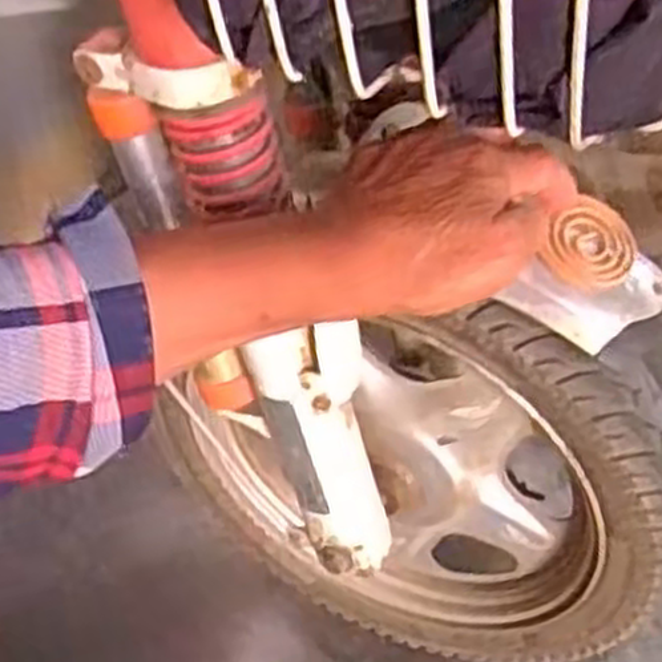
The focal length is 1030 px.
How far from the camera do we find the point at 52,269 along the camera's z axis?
1.321 ft

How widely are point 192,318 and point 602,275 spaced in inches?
8.95

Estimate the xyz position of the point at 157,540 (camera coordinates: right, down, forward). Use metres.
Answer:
(-0.154, 0.187, 0.916)

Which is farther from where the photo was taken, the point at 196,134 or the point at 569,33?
the point at 196,134

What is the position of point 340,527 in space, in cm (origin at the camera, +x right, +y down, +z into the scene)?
(0.6, 12.5, 64.8)

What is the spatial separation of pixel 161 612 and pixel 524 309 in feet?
1.589

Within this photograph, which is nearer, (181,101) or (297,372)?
(181,101)

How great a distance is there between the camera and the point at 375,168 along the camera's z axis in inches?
18.82

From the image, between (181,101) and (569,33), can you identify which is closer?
(569,33)

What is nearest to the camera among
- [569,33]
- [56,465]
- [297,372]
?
[569,33]

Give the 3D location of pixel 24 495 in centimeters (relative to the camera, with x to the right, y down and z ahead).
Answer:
(-27.7, 15.0, 94.4)

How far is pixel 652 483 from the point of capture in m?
0.584

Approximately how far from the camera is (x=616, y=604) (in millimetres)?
668

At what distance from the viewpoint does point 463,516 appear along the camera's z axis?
72.3 centimetres

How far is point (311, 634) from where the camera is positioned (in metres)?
0.850

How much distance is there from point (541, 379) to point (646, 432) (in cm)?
7.1

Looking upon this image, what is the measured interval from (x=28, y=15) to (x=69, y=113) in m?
0.076

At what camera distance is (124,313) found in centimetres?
40.3

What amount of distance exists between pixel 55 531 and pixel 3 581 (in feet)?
0.203

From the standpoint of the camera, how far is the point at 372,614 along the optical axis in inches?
32.74

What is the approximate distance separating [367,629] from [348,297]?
486 millimetres

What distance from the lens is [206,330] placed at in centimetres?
43.2

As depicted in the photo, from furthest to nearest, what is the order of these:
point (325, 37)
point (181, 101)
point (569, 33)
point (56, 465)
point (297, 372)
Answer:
point (297, 372)
point (181, 101)
point (56, 465)
point (325, 37)
point (569, 33)
